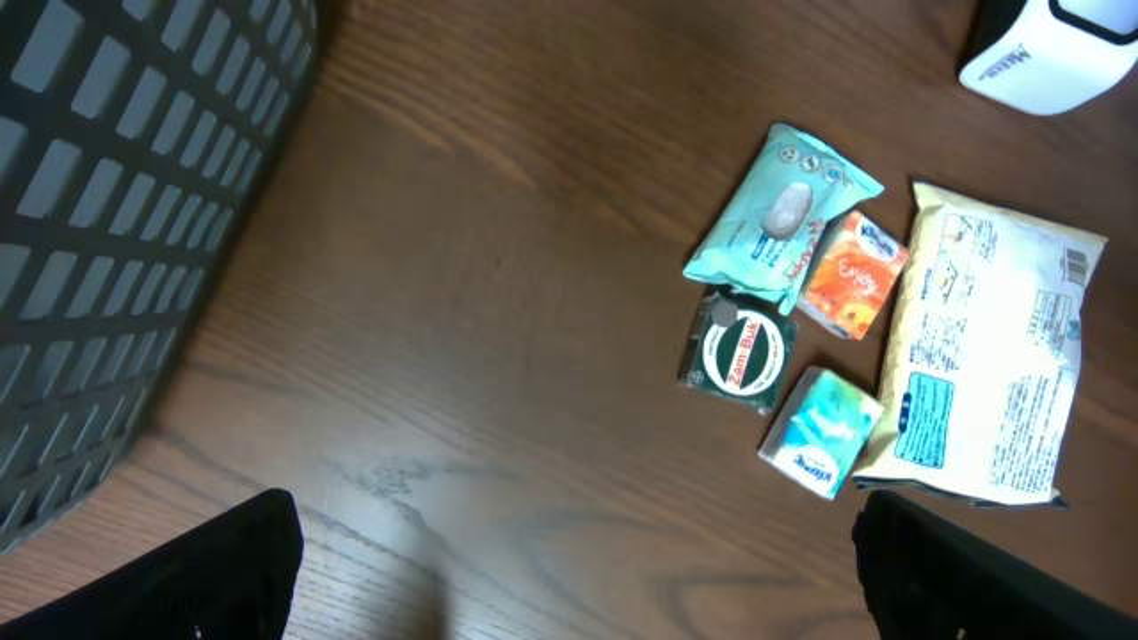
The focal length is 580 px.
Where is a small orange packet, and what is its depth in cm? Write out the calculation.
Location: (863, 258)
Edge pixels: (824, 326), (876, 226)
Span in the image = √((876 - 824)² + (326 - 226)²) = 113 px
Physical span ≈ 7.5 cm
Distance = focal length × physical span / span in the image = 580 × 7.5 / 113 = 38.5 cm
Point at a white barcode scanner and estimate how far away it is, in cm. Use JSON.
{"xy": [1053, 50], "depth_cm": 37.8}
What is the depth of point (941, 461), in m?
0.38
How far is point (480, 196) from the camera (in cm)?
38.3
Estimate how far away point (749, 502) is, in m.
0.41
